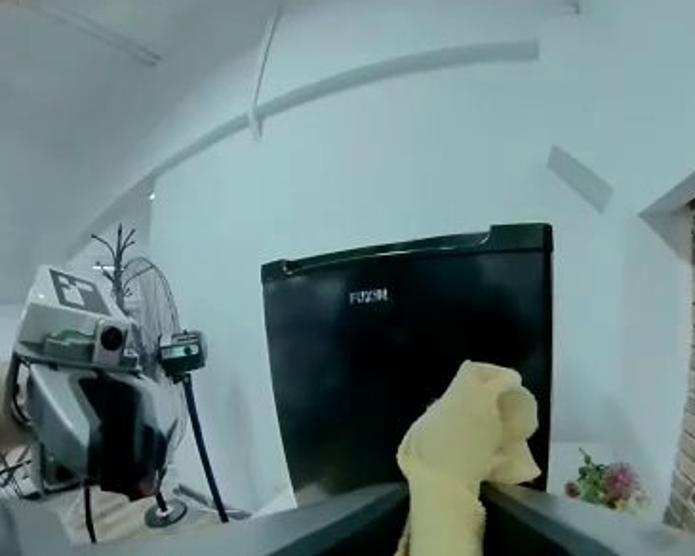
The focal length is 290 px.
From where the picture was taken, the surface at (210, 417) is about 151 centimetres away.
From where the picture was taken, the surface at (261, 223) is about 136 centimetres away.
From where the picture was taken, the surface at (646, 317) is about 47 centimetres away.
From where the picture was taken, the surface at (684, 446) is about 31 centimetres away.
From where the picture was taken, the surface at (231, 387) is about 141 centimetres away.
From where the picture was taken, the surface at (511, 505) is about 6 centimetres away.
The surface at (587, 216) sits 71 centimetres from the camera.
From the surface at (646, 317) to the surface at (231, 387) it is 170 centimetres.
